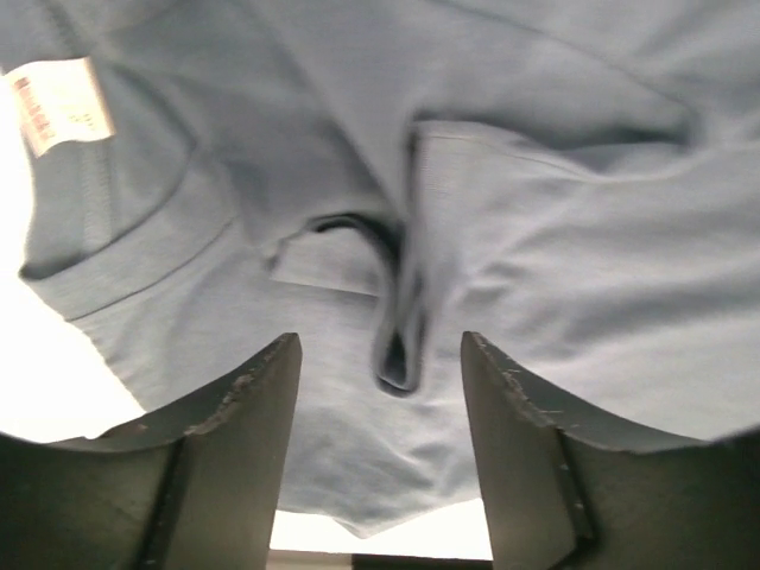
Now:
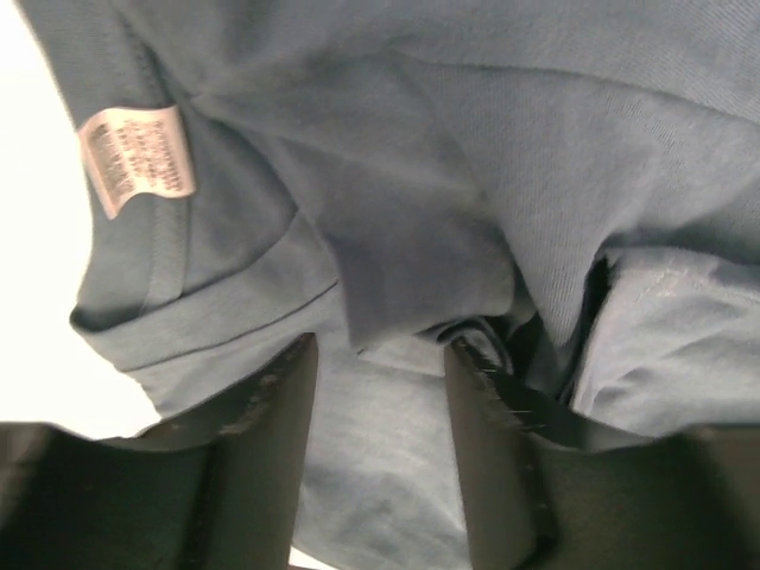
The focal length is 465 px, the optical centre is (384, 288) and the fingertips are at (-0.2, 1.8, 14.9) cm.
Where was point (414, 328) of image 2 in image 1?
[299, 226]
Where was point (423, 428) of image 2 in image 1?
[341, 349]
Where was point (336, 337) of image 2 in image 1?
[250, 265]
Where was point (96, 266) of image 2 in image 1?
[38, 219]
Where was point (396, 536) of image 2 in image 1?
[338, 468]
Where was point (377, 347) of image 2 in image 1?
[280, 262]
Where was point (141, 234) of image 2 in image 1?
[72, 182]
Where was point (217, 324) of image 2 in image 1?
[147, 265]
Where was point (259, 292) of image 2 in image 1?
[178, 228]
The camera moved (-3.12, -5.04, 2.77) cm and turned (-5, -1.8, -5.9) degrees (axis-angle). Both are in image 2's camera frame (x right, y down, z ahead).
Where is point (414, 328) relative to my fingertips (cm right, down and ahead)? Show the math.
Match in image 1: (299, 226)
Lens distortion: small
Without the rotation = (299, 226) rotated by (5, 1.8, 5.9) degrees = (322, 177)
Shift in y = 177 - 328 = -151 px
Pixels from centre = 177 - 288 = -111 px
Depth = (focal length · move down - pixels from centre · move ahead) / shift = (465 · (-5.04) - (-111) · 2.77) / (-151) = (-2343.6 - (-307.47)) / (-151) = -2036.13 / (-151) = 13.5 cm
Right of the camera = (x - centre x) · depth / focal length = (414 - 384) · 13.5 / 465 = 0.9 cm
Down from the camera = (y - centre y) · depth / focal length = (328 - 288) · 13.5 / 465 = 1.2 cm
Offset = (right, down, depth) - fingertips = (0.9, 1.2, 13.5) - (-0.2, 1.8, 14.9) = (1.1, -0.6, -1.4) cm
Would the fingertips close on that exact spot? maybe
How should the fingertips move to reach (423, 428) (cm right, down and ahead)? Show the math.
Match in image 1: (341, 349)
Lens distortion: small
Without the rotation = (341, 349) rotated by (5, 1.8, 5.9) degrees = (352, 304)
Shift in y = 304 - 428 = -124 px
Pixels from centre = 304 - 288 = 16 px
Depth = (focal length · move down - pixels from centre · move ahead) / shift = (465 · (-5.04) - 16 · 2.77) / (-124) = (-2343.6 - 44.32) / (-124) = -2387.92 / (-124) = 19.3 cm
Right of the camera = (x - centre x) · depth / focal length = (423 - 384) · 19.3 / 465 = 1.6 cm
Down from the camera = (y - centre y) · depth / focal length = (428 - 288) · 19.3 / 465 = 5.8 cm
Offset = (right, down, depth) - fingertips = (1.6, 5.8, 19.3) - (-0.2, 1.8, 14.9) = (1.8, 4.0, 4.4) cm
Would the fingertips close on that exact spot? no
